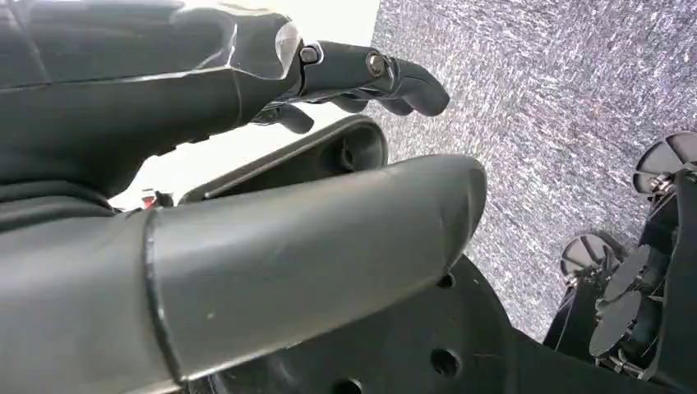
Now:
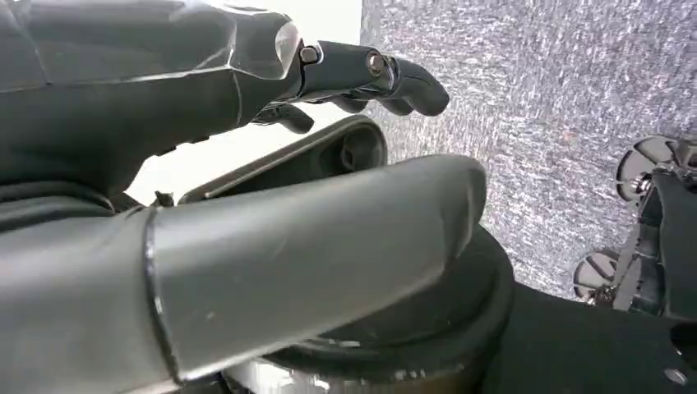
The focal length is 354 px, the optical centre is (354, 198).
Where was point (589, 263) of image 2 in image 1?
[582, 242]
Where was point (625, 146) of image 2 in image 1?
[656, 134]
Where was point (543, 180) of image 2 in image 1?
[559, 150]
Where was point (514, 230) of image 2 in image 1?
[516, 193]
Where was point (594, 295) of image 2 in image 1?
[579, 276]
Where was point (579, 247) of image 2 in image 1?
[576, 224]
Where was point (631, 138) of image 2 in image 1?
[666, 127]
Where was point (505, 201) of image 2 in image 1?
[515, 163]
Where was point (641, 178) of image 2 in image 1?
[663, 178]
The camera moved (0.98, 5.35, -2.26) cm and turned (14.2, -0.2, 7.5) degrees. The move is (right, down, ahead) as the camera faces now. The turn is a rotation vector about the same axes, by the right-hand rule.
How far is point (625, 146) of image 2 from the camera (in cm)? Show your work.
Same point in image 1: (656, 134)
Lens distortion: small
Without the rotation = (656, 134) rotated by (-14.2, 0.2, -7.5) degrees = (645, 184)
Parallax in y = 184 - 146 = 38 px
Pixels from centre = 184 - 198 = -14 px
Depth = (focal length * move down - pixels from centre * move ahead) / parallax = (354 * 5.35 - (-14) * (-2.26)) / 38 = (1893.9 - 31.64) / 38 = 1862.26 / 38 = 49.0 cm
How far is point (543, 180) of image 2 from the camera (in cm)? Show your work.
Same point in image 1: (559, 150)
Lens distortion: small
Without the rotation = (559, 150) rotated by (-14.2, 0.2, -7.5) degrees = (556, 212)
Parallax in y = 212 - 180 = 32 px
Pixels from centre = 212 - 198 = 14 px
Depth = (focal length * move down - pixels from centre * move ahead) / parallax = (354 * 5.35 - 14 * (-2.26)) / 32 = (1893.9 - (-31.64)) / 32 = 1925.54 / 32 = 60.2 cm
